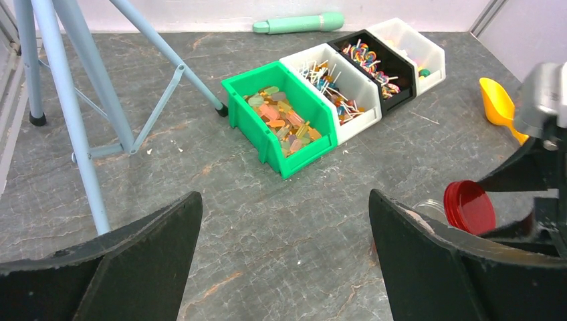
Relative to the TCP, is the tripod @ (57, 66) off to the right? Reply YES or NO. NO.
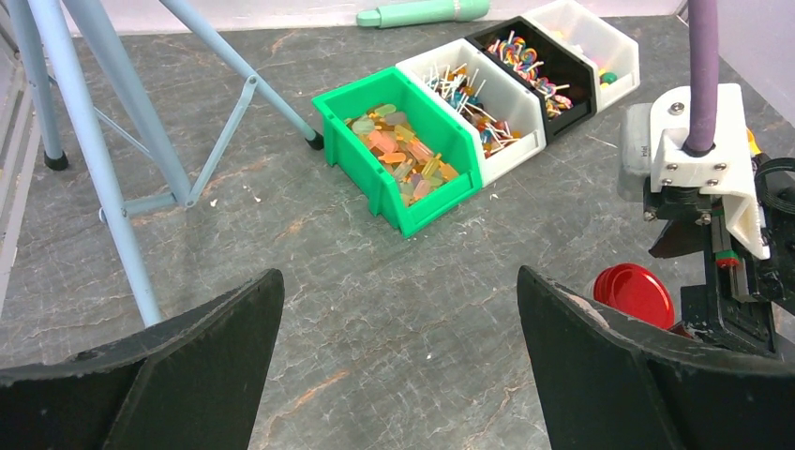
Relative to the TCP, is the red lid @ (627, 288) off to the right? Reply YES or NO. YES.
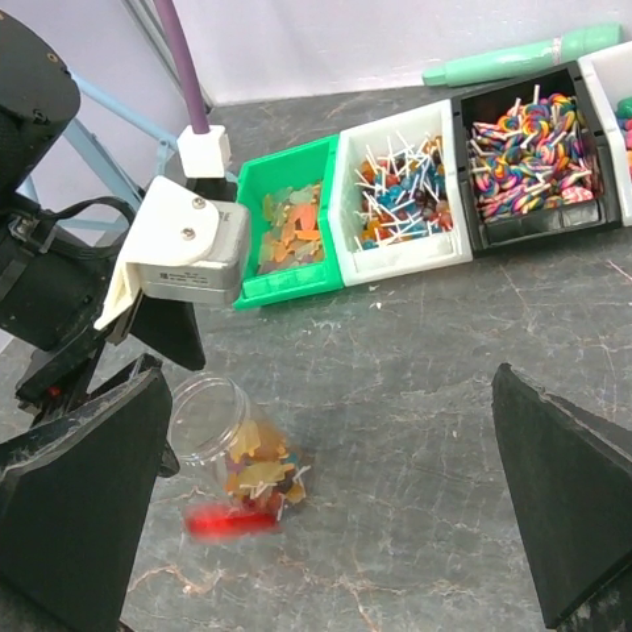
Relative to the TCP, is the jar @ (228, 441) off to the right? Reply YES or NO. NO.
